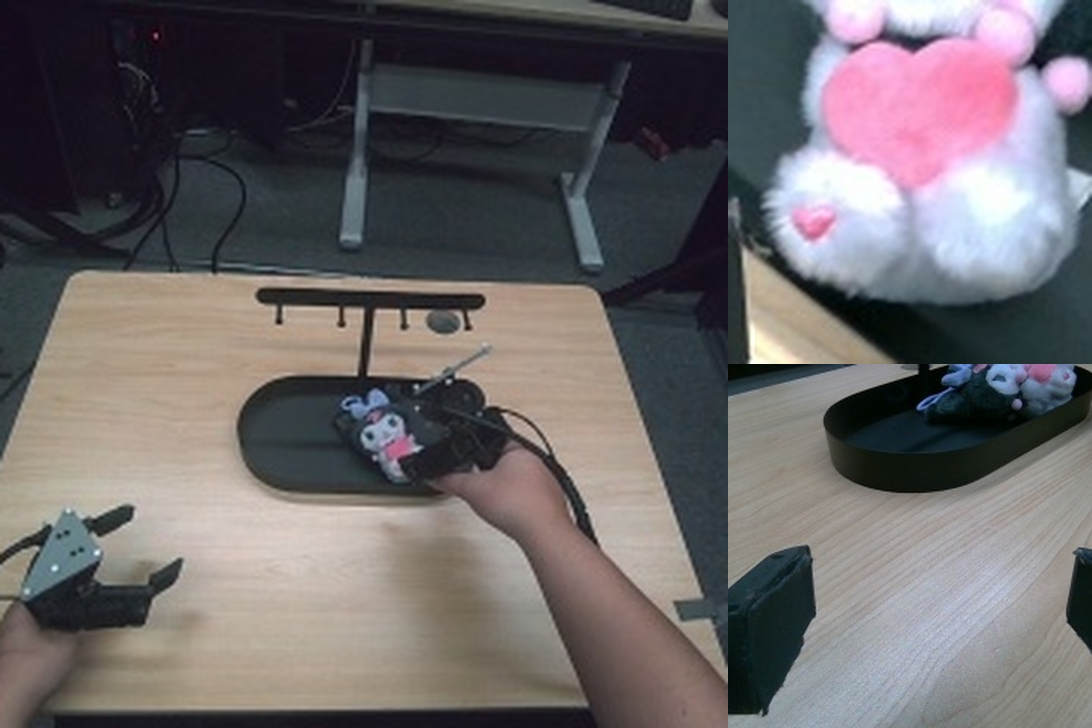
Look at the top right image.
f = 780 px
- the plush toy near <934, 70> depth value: 126 millimeters
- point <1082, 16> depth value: 142 millimeters
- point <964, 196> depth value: 123 millimeters
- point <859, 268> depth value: 130 millimeters
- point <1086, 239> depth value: 171 millimeters
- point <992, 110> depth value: 126 millimeters
